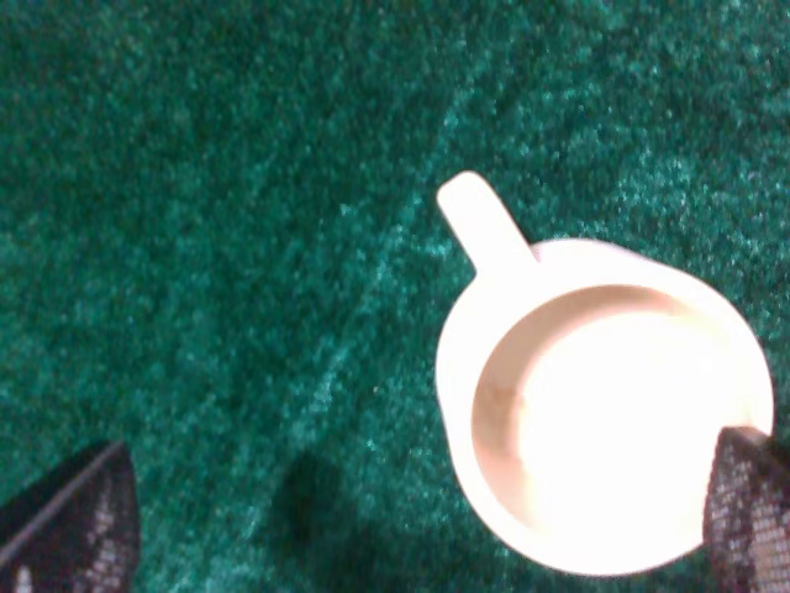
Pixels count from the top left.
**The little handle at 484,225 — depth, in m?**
around 0.13 metres

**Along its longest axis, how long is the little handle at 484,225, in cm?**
around 2 centimetres

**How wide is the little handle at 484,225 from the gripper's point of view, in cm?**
around 1 centimetre

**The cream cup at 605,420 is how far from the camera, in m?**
around 0.16 metres

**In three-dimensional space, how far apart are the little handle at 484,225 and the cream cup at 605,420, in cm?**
around 6 centimetres

